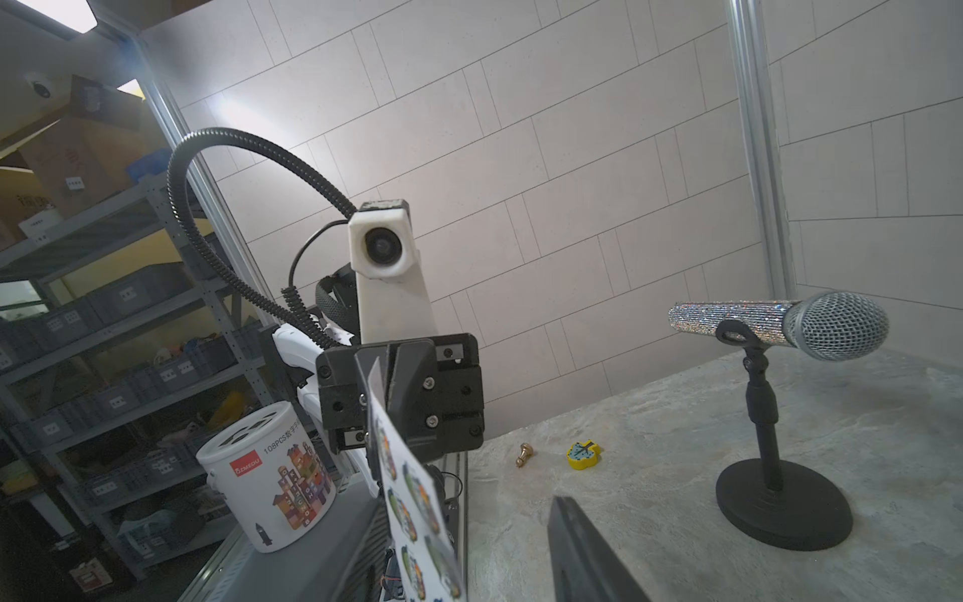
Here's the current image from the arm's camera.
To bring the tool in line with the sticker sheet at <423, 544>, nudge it left.
